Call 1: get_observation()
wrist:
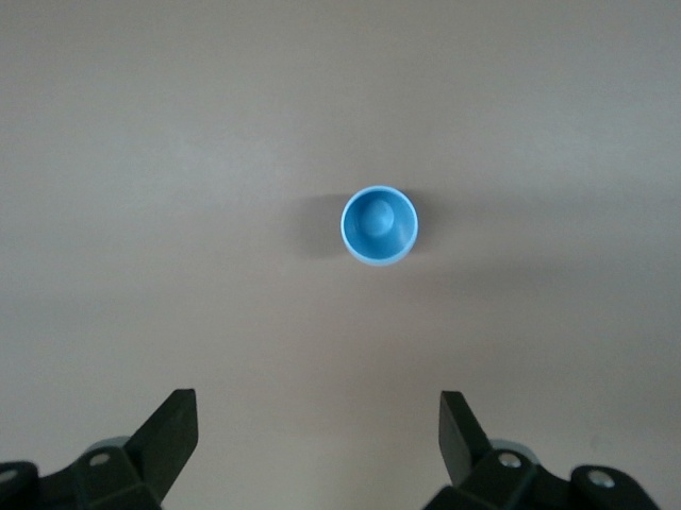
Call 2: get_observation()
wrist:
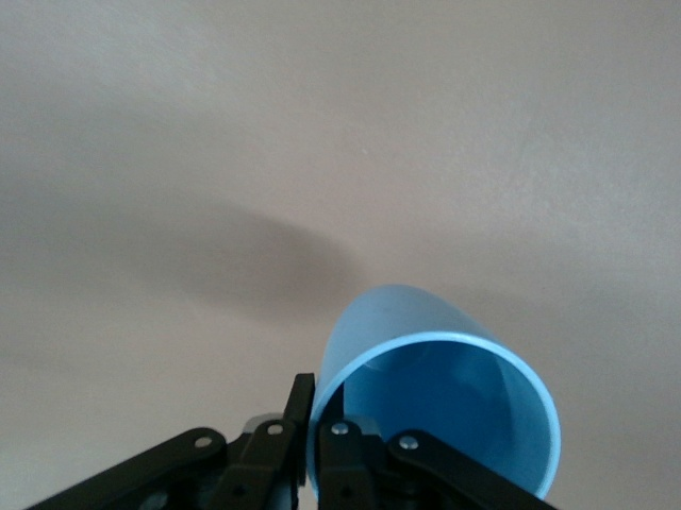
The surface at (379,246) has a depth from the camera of 30.1 centimetres.
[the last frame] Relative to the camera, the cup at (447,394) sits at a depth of 18.9 centimetres.
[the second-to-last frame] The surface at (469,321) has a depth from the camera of 53.7 centimetres.
